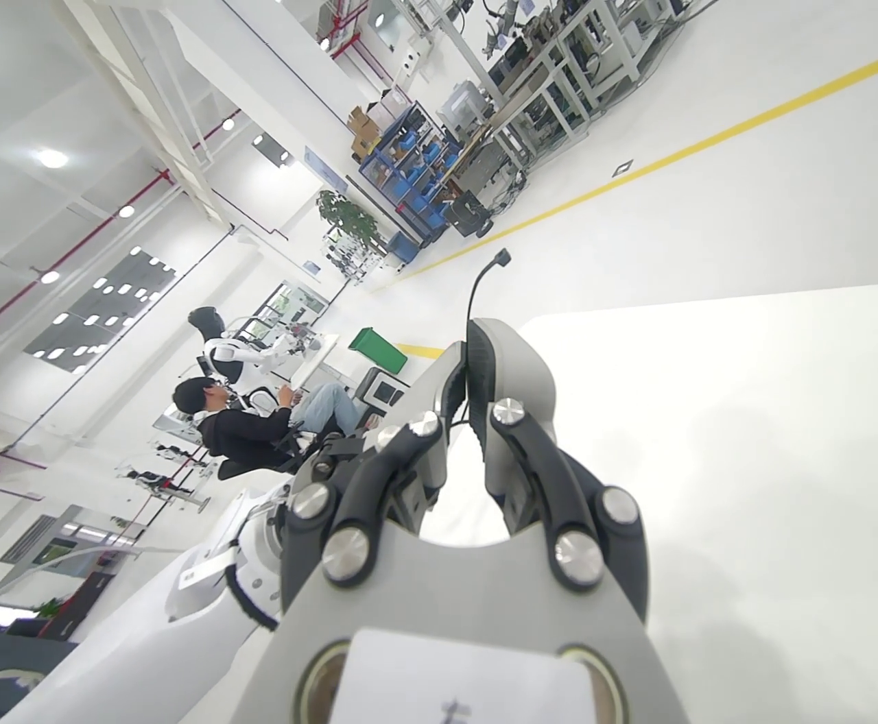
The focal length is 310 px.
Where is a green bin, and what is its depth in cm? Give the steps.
Location: (367, 343)
Edges: (356, 335), (404, 363)
Size in pixels = sqrt((404 - 356)^2 + (363 - 335)^2) = 56 px
Physical size ≈ 48.0 cm
Depth = focal length * physical size / size in pixels = 310 * 48.0 / 56 = 265.7 cm
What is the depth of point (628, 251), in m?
1.584
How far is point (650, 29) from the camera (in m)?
2.935
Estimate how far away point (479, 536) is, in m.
0.374
